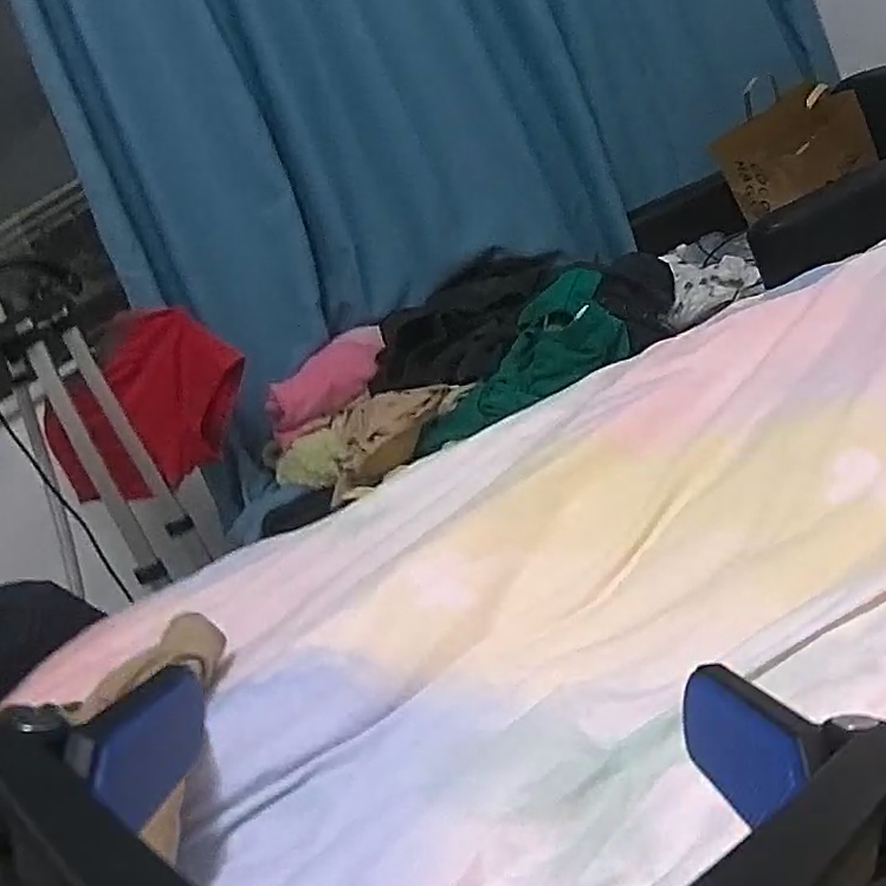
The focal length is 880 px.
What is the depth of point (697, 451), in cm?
60.4
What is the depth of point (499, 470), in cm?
70.3
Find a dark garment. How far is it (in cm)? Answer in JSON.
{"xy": [446, 341], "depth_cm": 153.0}
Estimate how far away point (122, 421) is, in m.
1.387
